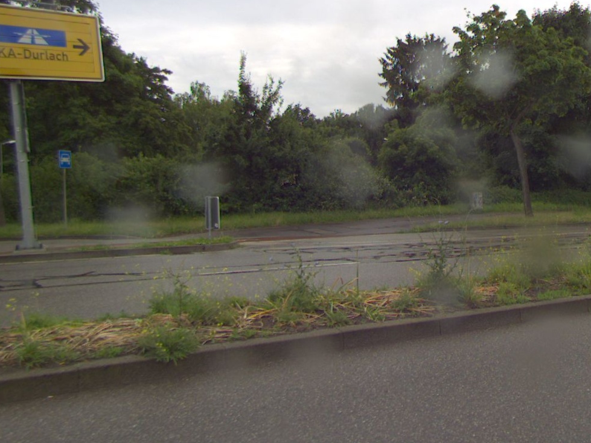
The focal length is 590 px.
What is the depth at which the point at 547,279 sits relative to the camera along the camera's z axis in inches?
267

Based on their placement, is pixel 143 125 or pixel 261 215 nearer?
pixel 261 215

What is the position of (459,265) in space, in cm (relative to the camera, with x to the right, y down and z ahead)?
(169, 44, 603)

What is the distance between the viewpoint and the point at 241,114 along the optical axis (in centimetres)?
2814

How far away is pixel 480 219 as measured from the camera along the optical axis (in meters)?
22.8

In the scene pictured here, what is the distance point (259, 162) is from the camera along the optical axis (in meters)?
27.6

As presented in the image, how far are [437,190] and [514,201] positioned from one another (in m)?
4.22

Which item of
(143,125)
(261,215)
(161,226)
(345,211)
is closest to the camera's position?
(161,226)

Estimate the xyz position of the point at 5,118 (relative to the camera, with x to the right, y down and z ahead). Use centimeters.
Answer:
(-1180, -416, 2633)

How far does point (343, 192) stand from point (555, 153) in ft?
43.3

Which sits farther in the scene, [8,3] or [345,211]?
[345,211]

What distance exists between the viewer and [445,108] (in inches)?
937

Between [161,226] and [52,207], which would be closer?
[161,226]

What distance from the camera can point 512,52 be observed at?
24.0 meters

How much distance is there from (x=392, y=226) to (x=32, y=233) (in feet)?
41.8

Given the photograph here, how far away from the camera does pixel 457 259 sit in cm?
661

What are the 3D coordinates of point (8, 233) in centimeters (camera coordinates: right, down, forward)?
(-984, 35, 2251)

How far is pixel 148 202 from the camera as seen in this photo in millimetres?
27746

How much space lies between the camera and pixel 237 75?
2727cm

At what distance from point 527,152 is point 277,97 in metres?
15.3

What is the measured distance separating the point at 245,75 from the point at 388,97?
31897 millimetres

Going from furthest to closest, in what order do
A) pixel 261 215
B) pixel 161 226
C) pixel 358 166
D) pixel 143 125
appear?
pixel 143 125
pixel 358 166
pixel 261 215
pixel 161 226

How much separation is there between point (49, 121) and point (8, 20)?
99.8ft
